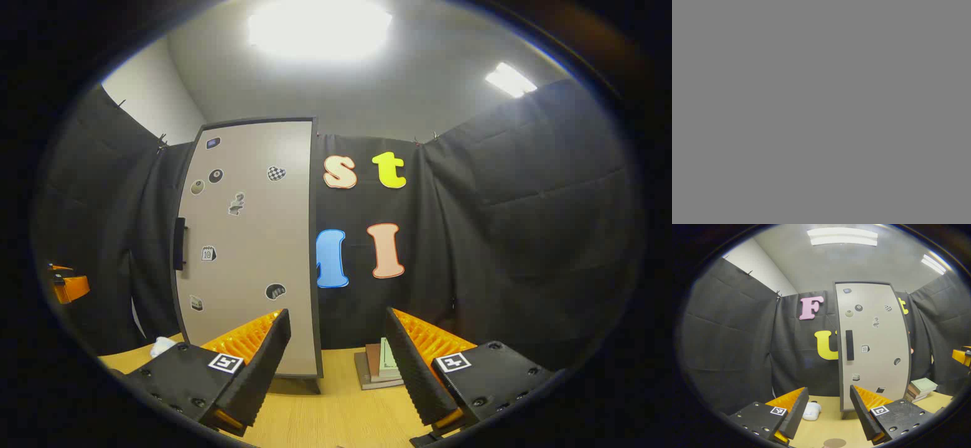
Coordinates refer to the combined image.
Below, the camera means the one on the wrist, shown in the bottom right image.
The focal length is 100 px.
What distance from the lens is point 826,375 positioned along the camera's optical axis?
97.3cm

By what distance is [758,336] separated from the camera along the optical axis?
97.1 centimetres

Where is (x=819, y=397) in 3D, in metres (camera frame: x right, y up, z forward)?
(-0.037, -0.780, 0.933)

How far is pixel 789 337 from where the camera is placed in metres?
1.131

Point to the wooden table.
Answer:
(829,426)

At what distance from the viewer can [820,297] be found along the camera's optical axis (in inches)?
48.28

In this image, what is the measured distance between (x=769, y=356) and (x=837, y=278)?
255.1 centimetres

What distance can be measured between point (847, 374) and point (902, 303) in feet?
4.400

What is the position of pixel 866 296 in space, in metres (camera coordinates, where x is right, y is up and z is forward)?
(0.252, 0.259, 0.489)

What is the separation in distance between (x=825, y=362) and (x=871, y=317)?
2.375ft

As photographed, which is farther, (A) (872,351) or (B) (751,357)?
(B) (751,357)

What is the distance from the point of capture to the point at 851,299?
0.511 meters

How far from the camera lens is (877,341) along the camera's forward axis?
0.426 metres

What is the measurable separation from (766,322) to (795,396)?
1232 mm

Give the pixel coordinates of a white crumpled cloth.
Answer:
(811,411)

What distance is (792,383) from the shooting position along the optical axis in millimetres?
1012

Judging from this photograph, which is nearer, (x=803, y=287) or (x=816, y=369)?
(x=816, y=369)

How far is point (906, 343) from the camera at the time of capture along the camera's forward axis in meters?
0.367

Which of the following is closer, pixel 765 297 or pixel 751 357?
pixel 751 357
